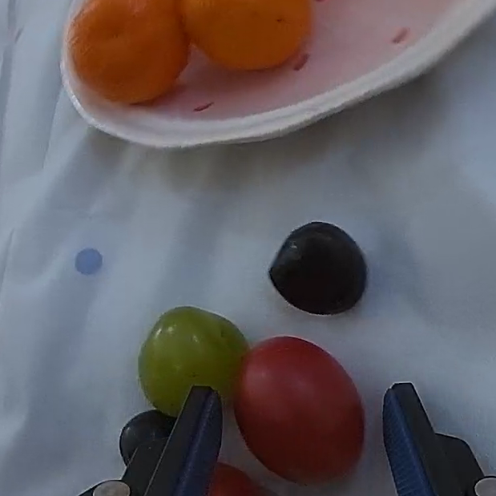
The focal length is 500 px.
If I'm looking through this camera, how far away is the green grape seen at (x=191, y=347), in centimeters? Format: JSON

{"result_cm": 12.8}

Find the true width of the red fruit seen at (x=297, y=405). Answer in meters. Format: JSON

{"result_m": 0.030}

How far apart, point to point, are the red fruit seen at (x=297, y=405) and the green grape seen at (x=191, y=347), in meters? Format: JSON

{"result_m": 0.035}

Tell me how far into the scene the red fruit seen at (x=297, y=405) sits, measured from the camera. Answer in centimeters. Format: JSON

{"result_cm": 11.0}

